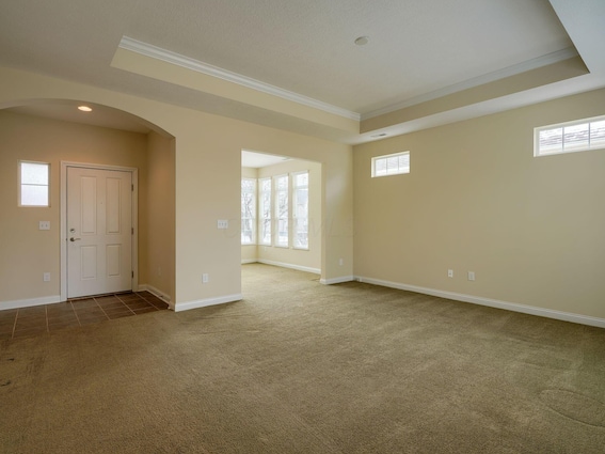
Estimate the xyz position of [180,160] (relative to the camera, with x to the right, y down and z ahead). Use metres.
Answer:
(-1.68, -0.91, 4.31)

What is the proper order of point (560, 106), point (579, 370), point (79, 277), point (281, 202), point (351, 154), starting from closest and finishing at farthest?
1. point (579, 370)
2. point (560, 106)
3. point (79, 277)
4. point (351, 154)
5. point (281, 202)

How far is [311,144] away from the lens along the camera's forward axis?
5.91 m

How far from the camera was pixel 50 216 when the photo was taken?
4780mm

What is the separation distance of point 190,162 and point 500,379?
421 centimetres

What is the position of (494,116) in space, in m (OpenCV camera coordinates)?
(2.76, -1.59, 4.70)

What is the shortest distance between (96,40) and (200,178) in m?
2.05

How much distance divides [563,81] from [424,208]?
2.45m

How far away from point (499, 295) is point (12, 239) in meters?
7.11

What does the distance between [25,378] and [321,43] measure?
404 centimetres

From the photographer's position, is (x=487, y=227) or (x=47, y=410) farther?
(x=487, y=227)

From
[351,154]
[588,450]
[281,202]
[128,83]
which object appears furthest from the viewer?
[281,202]

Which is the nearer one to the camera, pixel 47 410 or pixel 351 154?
pixel 47 410

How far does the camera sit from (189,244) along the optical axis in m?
4.42

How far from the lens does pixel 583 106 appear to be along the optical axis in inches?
157

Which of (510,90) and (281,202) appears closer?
(510,90)

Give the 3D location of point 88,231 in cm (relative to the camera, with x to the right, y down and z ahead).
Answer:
(-361, 7, 520)

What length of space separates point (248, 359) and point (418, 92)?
13.8 feet

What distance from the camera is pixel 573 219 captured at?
4084 mm

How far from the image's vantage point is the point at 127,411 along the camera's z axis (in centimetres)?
207

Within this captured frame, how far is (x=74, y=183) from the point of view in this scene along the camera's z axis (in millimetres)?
5030

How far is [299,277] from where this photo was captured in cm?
710

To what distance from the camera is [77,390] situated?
2319 millimetres
